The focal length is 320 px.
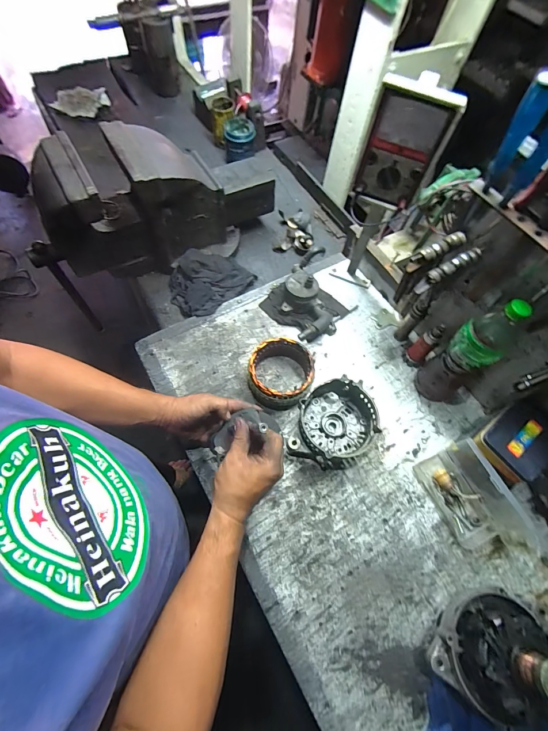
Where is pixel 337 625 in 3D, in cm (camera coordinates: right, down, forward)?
(10.1, 41.6, 51.7)

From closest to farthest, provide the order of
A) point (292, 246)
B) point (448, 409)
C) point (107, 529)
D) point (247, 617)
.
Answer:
point (107, 529), point (448, 409), point (292, 246), point (247, 617)

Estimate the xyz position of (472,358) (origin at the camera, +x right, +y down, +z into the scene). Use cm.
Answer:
(33.6, -1.1, 54.8)

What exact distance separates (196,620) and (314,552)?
10.09 inches

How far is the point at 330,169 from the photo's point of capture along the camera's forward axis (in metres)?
1.104

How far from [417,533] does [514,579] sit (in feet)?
0.564

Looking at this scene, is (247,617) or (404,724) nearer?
(404,724)

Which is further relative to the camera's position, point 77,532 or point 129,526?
point 129,526

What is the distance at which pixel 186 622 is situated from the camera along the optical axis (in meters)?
0.361

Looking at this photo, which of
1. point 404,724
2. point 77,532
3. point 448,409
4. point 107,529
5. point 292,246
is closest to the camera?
point 77,532

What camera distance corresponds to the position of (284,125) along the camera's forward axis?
61.65 inches

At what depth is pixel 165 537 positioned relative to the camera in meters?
0.391

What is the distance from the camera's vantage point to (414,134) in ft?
1.660

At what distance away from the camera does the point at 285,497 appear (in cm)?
59.6

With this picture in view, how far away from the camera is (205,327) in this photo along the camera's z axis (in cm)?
74.3

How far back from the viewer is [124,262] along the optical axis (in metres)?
0.752

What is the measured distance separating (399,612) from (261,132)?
1256mm

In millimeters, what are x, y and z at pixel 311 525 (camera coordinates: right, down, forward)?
(66, 286, 579)

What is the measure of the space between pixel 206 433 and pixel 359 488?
30.4cm

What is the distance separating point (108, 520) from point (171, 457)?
1.277 meters

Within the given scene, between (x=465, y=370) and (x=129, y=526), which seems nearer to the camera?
(x=129, y=526)

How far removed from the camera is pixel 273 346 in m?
0.685

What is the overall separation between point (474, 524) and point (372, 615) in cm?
24.1
